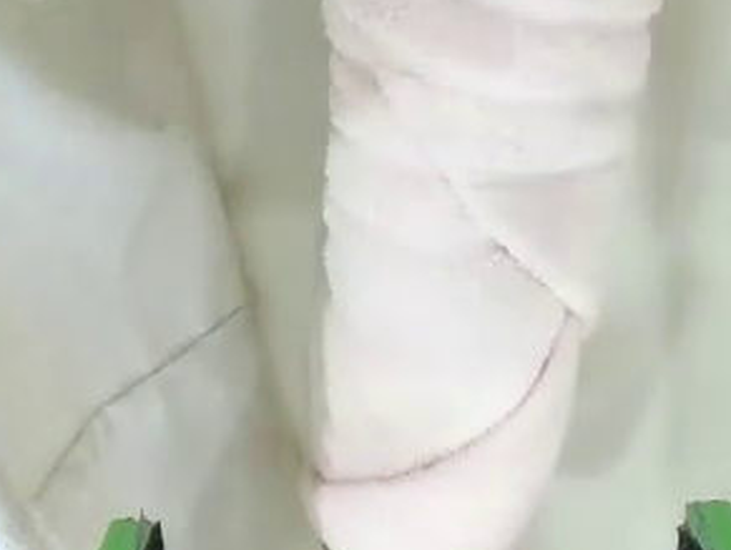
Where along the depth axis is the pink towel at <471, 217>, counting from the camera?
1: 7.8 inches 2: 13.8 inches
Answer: 1
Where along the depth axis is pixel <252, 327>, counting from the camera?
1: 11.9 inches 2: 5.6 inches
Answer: 1
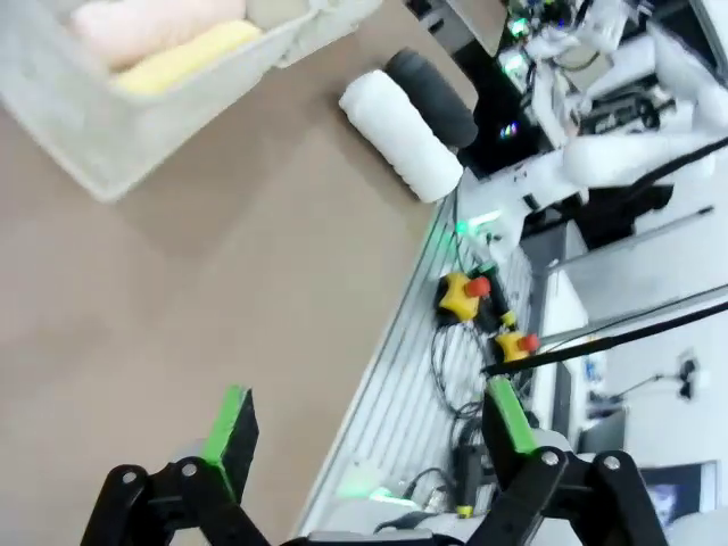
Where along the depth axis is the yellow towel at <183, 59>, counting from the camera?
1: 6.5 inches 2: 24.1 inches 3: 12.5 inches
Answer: 3
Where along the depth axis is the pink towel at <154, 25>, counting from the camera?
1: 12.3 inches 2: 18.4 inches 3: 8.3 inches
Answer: 1
